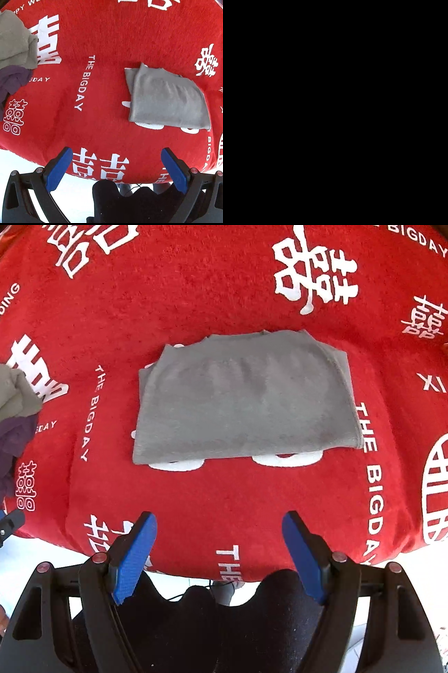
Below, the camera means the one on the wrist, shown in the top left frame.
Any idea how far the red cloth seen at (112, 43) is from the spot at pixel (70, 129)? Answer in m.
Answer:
0.392
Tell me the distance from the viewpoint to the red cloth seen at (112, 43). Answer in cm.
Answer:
39.0
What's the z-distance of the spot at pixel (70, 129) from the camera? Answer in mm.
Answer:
366
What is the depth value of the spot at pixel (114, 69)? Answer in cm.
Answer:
45.1
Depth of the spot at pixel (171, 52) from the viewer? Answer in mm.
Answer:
370
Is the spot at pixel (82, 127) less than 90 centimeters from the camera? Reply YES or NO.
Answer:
YES
